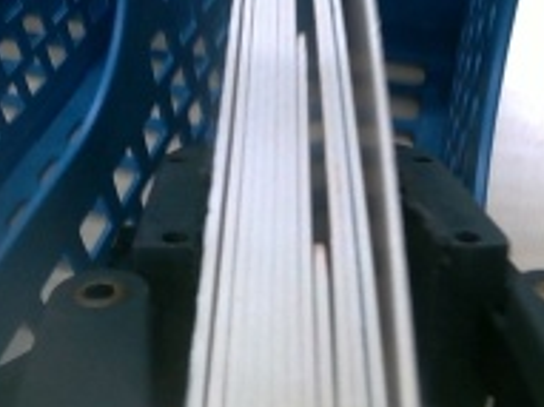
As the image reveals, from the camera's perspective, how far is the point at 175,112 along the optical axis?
0.604 ft

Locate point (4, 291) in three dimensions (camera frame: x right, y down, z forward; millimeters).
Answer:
(-49, 16, 112)

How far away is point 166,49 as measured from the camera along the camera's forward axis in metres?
0.171

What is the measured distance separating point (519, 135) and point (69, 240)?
0.623 ft

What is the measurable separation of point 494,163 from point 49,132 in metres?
0.184

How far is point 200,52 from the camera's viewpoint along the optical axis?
0.197 m

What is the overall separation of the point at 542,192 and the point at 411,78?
0.238 ft

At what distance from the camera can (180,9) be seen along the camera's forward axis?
0.172m

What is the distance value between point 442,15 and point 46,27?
0.170 meters

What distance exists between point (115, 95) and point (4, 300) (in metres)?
0.058

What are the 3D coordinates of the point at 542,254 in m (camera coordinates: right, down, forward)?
(0.092, 0.017, 0.217)

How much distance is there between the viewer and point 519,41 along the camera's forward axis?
298 mm

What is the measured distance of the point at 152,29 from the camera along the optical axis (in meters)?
0.157

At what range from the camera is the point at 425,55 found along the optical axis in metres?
0.277

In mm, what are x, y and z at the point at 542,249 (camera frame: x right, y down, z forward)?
(92, 15, 218)

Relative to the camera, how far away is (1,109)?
0.761 ft

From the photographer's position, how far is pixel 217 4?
20.0 cm
